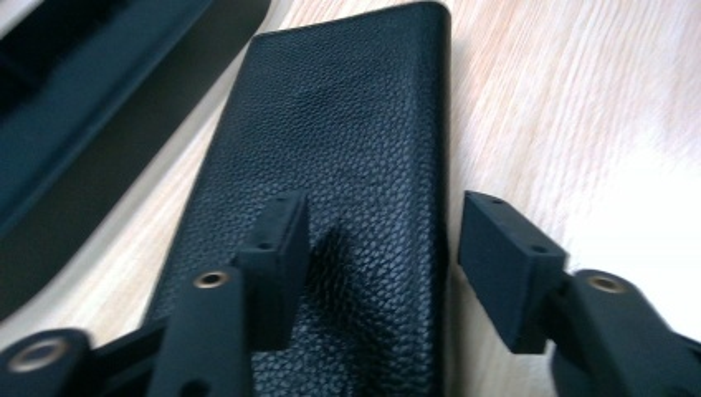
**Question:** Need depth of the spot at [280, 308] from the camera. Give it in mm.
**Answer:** 71

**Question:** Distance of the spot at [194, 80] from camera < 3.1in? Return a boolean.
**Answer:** False

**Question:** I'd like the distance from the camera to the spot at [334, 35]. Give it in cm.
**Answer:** 15.9

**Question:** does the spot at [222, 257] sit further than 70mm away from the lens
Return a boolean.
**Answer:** True

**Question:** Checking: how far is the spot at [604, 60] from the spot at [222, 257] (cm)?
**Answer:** 15.7

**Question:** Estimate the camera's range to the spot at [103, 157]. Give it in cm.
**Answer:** 15.8

